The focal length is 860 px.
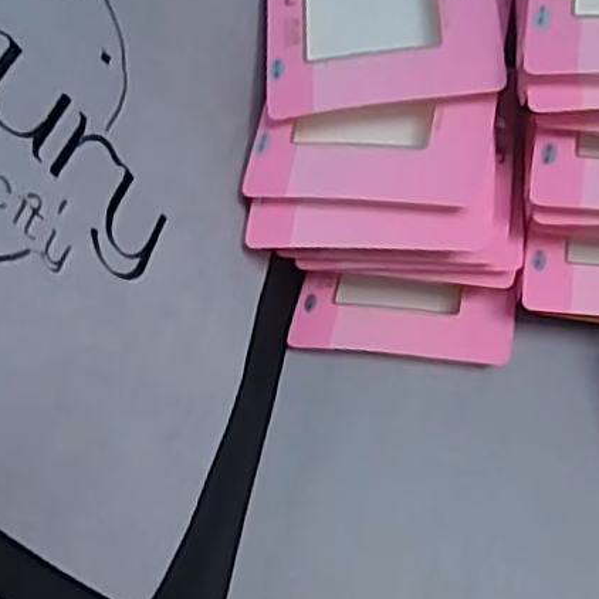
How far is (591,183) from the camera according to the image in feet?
1.805

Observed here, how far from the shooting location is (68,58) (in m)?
0.474

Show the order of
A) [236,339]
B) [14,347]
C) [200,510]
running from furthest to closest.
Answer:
[236,339], [200,510], [14,347]

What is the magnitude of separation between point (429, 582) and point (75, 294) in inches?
10.33

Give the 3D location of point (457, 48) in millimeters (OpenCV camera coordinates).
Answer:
(106, -168, 579)

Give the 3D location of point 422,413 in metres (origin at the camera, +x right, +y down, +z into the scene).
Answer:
(0.082, 0.077, 0.575)

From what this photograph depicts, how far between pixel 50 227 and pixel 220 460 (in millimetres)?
178

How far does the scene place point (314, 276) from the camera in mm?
664

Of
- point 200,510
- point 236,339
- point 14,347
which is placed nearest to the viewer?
point 14,347

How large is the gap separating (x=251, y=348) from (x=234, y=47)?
0.688 feet

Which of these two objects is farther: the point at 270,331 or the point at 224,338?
the point at 270,331

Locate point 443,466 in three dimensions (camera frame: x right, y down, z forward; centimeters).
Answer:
(9.3, 10.7, 55.0)

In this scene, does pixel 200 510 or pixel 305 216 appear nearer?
pixel 200 510

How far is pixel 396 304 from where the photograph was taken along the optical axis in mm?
638

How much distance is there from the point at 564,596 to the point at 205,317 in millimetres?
270

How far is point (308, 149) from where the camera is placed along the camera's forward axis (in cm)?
58.2

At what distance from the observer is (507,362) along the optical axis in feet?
1.945

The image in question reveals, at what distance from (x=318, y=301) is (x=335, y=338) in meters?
0.037

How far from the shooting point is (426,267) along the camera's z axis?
0.595 metres

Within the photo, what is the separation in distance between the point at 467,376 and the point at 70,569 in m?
0.289

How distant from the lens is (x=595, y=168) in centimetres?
55.3

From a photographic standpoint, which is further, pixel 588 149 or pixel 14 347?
pixel 588 149

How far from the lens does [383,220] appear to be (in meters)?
0.565
